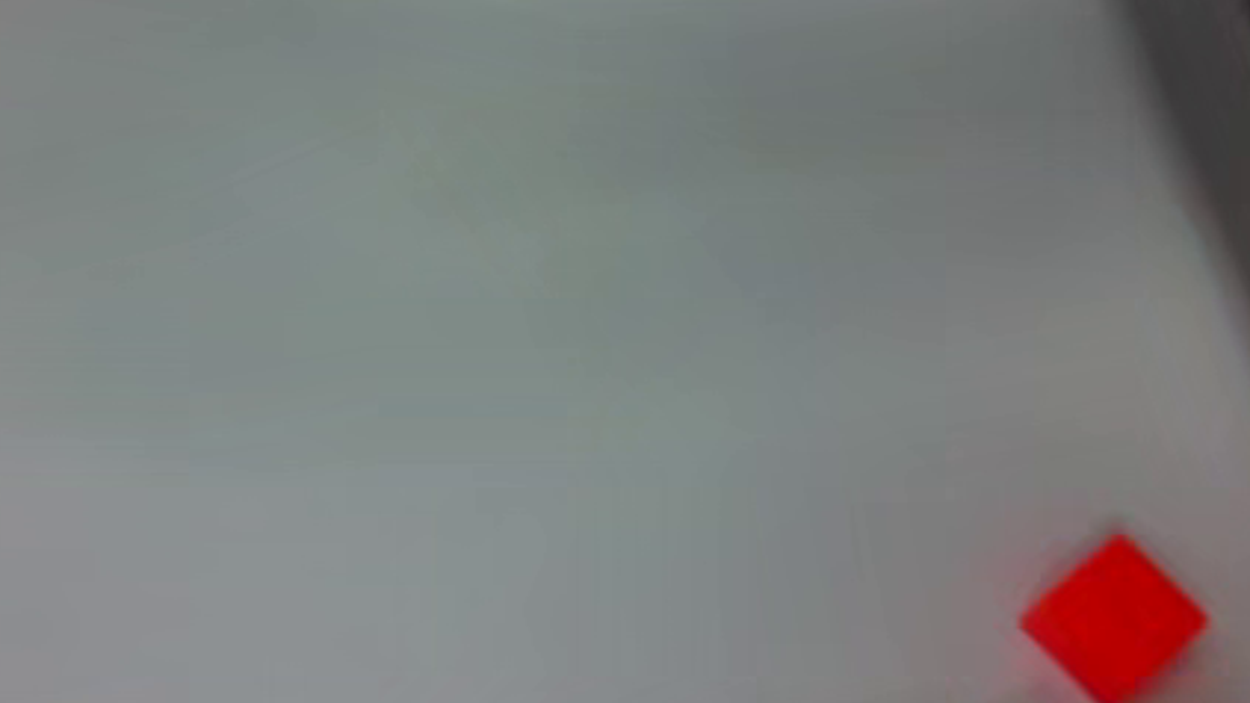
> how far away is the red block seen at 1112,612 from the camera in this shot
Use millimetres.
232 millimetres.
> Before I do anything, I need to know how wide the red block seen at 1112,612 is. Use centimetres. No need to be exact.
2 centimetres.
